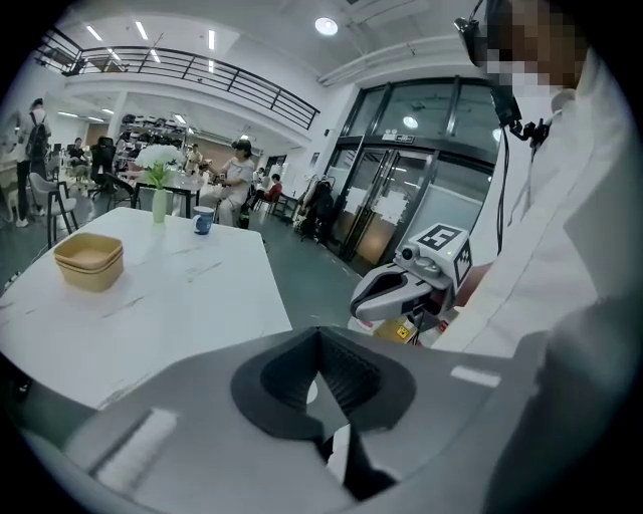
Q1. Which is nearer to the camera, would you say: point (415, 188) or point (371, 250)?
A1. point (415, 188)

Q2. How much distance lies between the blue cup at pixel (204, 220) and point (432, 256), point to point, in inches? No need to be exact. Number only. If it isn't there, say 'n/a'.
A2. 25

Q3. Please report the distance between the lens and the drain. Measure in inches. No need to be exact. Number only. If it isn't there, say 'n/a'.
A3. n/a

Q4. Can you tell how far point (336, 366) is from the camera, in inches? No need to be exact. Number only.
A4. 3

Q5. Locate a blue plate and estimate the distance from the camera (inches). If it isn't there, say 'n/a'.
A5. n/a

